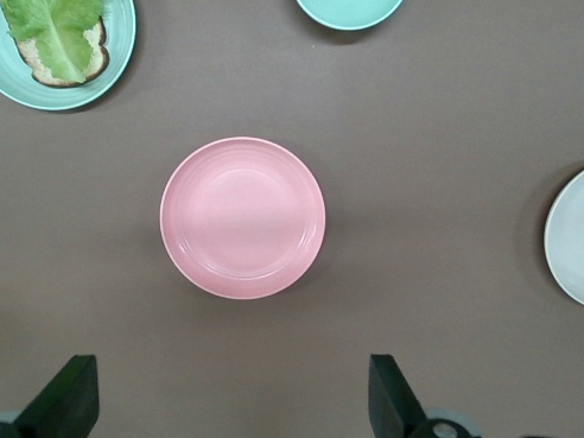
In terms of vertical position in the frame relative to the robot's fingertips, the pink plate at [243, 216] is further up.
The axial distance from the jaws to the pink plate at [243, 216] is 16.2 in.
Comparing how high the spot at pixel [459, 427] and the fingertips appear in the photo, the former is lower.
